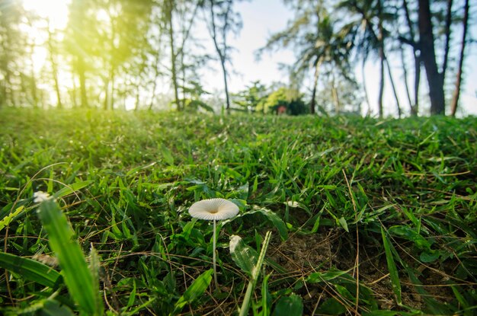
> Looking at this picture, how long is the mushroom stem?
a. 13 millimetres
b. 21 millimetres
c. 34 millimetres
c.
